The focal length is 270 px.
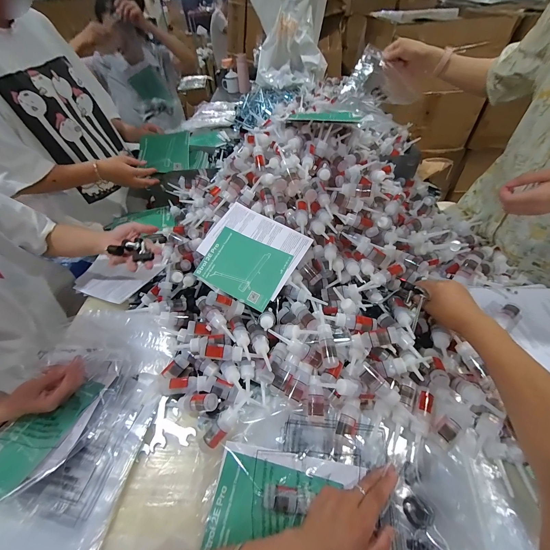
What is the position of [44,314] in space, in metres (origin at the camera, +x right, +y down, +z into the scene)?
(-0.555, 0.096, 0.639)

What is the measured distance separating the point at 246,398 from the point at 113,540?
25.0 cm

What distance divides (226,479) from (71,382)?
310mm

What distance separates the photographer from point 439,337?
1.522 ft

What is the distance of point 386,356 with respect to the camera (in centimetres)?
46.4

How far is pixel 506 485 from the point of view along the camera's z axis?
0.355 metres

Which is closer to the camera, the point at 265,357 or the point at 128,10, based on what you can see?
the point at 265,357

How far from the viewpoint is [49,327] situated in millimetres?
653

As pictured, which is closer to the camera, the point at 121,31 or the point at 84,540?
the point at 84,540

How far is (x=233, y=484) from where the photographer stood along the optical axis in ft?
1.268

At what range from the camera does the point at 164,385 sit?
0.455m

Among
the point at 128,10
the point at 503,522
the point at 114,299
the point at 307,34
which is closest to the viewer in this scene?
the point at 503,522

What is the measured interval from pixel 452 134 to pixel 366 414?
1.619 metres

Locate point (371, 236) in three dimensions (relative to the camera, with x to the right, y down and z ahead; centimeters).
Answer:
(20.6, -8.2, 56.8)

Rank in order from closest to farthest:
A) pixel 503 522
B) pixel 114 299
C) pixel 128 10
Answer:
pixel 503 522, pixel 114 299, pixel 128 10

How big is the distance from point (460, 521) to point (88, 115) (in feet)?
3.841

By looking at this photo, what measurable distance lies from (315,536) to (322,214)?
512 mm

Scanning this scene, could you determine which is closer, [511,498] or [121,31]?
[511,498]

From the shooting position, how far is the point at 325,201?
57.8 centimetres

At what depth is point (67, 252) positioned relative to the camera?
0.611 metres

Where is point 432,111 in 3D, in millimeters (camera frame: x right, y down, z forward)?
(806, -834, 1358)

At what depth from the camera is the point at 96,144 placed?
0.769 metres

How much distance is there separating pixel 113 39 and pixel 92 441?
1.453 meters
